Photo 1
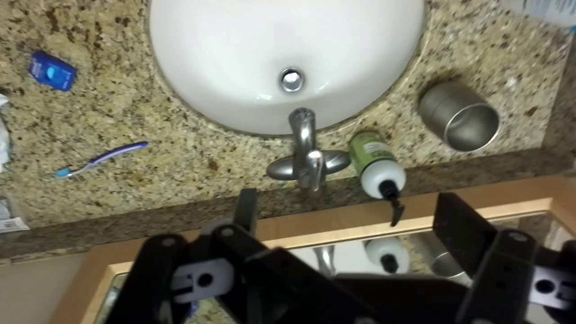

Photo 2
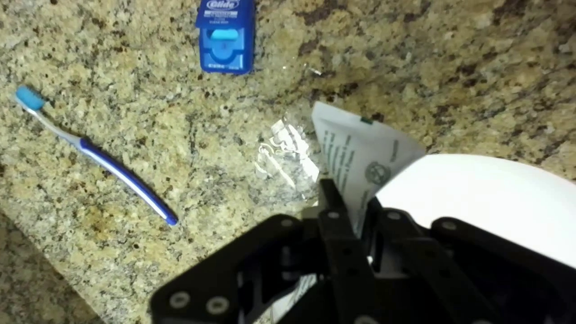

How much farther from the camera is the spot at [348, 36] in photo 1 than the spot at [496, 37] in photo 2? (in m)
0.274 m.
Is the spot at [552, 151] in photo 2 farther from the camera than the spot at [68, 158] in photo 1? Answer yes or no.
No.
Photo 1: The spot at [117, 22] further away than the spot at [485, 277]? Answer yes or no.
Yes.
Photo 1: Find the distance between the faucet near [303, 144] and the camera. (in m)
About 0.526 m.
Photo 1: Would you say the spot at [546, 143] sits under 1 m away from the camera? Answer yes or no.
Yes.
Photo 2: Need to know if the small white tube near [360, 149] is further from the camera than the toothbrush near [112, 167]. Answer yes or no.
No.
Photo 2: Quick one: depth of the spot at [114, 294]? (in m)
About 0.342 m.
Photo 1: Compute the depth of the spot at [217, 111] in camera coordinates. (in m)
About 0.564 m.
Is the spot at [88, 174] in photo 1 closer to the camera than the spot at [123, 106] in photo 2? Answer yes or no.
No.
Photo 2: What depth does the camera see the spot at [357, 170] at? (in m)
About 0.149 m.
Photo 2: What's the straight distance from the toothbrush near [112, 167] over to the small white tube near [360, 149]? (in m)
About 0.244 m.
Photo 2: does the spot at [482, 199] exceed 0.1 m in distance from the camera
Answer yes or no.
Yes.
